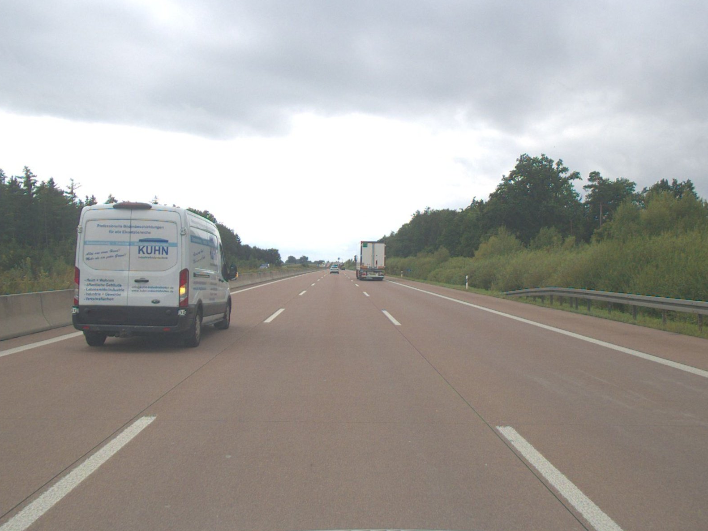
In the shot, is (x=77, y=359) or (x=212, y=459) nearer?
(x=212, y=459)

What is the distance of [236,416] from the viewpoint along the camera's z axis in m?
7.39

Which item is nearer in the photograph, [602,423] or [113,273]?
[602,423]

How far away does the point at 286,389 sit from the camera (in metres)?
8.97

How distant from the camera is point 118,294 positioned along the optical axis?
1004 cm

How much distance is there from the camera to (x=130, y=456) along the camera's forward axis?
5828 millimetres

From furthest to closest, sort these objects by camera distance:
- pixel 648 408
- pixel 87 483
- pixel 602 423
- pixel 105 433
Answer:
pixel 648 408
pixel 602 423
pixel 105 433
pixel 87 483

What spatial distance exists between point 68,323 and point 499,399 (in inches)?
231

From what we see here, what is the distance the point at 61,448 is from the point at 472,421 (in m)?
3.83

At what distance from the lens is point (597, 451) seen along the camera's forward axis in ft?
20.1

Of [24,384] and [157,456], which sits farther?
[24,384]

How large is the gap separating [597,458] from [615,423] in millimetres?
1474

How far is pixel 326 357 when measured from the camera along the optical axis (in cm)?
1226

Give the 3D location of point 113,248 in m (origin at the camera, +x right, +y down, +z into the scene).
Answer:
(-3.35, -0.22, 10.08)

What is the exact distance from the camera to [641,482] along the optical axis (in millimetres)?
5257

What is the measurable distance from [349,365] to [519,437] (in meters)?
4.88

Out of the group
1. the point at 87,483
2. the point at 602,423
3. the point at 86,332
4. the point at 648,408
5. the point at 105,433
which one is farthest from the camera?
the point at 86,332

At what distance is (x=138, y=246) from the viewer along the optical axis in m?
10.1

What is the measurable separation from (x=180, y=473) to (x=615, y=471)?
10.9 ft

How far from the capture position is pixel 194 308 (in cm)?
1285

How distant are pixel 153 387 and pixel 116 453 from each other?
10.4 feet

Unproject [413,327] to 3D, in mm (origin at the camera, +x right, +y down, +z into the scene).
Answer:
(1502, 1507, 18433)

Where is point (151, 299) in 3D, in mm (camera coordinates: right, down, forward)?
(-2839, 460, 10113)
